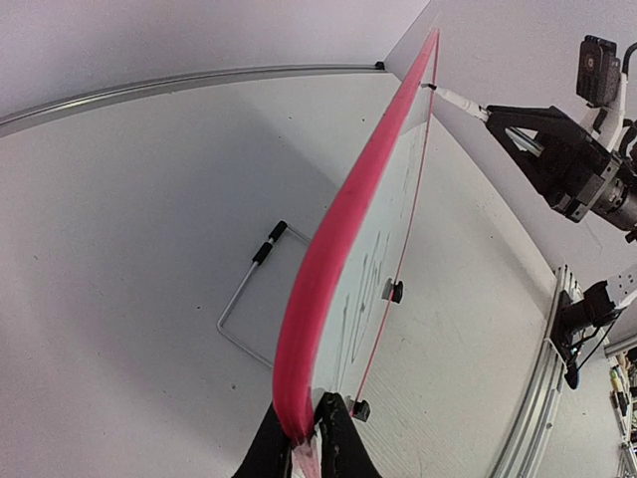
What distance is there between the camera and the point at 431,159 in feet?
2.206

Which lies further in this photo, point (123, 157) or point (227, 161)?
point (227, 161)

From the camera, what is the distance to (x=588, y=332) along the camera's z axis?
53.1 centimetres

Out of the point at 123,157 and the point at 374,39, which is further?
the point at 374,39

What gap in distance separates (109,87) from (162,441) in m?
0.462

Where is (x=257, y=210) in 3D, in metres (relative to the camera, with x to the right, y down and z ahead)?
(-0.063, -0.027, 0.400)

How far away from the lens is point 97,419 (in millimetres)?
211

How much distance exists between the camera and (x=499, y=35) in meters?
0.638

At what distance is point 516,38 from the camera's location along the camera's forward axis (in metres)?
0.613

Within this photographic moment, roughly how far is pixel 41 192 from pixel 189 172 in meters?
0.177

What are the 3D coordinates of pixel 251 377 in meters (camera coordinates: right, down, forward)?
(-0.055, 0.136, 0.295)

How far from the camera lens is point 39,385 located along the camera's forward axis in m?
0.199

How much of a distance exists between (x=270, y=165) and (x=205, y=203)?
11.5 cm

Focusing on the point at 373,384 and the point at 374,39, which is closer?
the point at 373,384

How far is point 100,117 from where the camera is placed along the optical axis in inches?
14.23

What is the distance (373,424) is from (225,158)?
36.3cm

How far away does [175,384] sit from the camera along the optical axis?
260 mm
